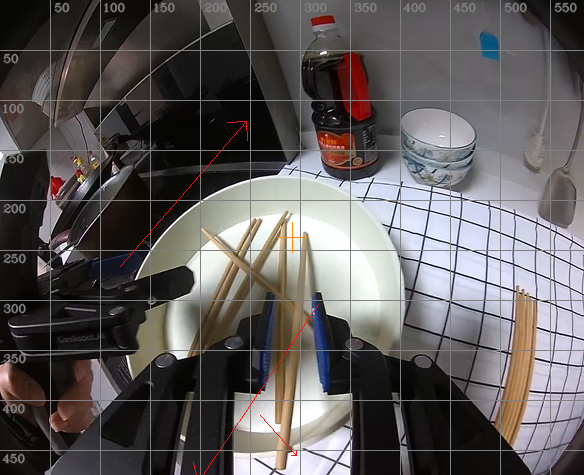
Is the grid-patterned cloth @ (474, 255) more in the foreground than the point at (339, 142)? yes
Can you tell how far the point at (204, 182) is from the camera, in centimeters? 47.4 centimeters
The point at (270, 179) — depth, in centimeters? 26.1 centimeters
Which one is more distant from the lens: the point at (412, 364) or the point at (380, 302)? the point at (380, 302)
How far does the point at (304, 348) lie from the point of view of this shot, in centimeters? 19.3 centimeters
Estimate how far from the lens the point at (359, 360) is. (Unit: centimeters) 7.0 centimeters
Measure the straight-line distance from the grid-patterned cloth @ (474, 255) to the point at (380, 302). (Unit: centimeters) 15.0 centimeters
